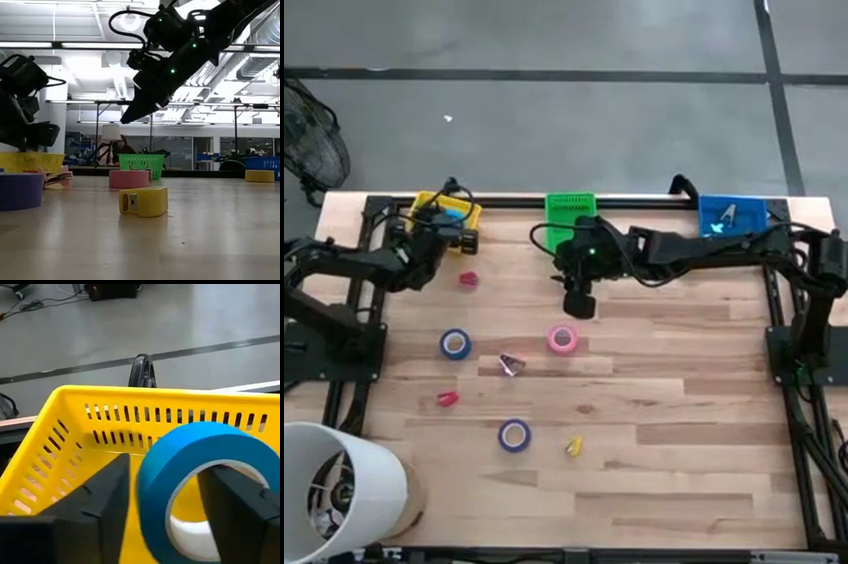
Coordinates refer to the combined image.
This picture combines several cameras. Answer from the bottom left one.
To point right at the yellow basket at (78,408), I need to shift 5.6 centimeters left and 0.6 centimeters up.
To grasp the blue tape roll at (218,443), the jaws have to slide right.
The fingertips would come level with the yellow basket at (78,408) after a forward move of 7.7 centimeters.
Viewed through the wrist-mounted camera, the blue tape roll at (218,443) is displaced vertically from the gripper's boresight by 2.1 centimeters up.
